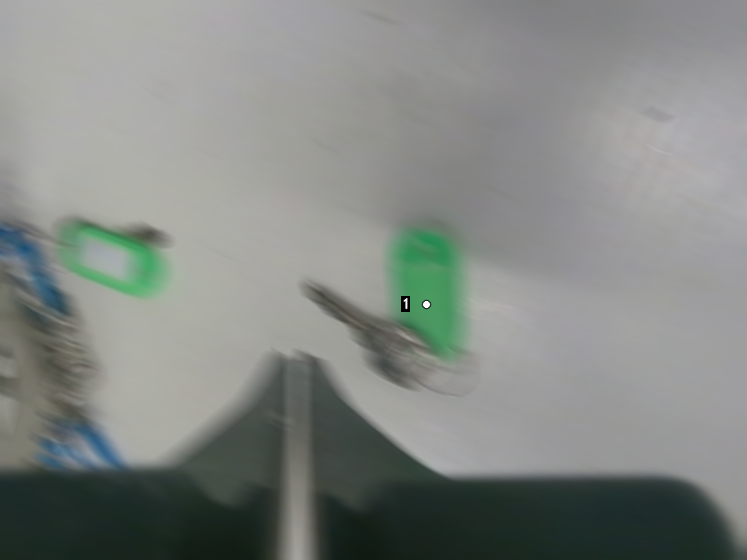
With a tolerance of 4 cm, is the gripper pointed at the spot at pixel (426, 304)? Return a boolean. False
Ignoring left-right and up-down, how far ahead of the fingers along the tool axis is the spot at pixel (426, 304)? ~4.6 cm
